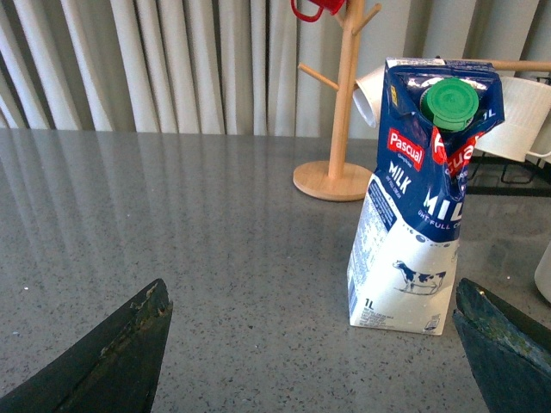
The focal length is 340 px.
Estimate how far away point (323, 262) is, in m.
0.36
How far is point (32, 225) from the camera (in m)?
0.40
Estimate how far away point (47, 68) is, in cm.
66.7
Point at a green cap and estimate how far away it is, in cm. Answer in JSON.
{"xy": [450, 102], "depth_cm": 20.0}
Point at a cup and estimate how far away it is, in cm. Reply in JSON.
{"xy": [527, 98], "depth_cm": 42.7}
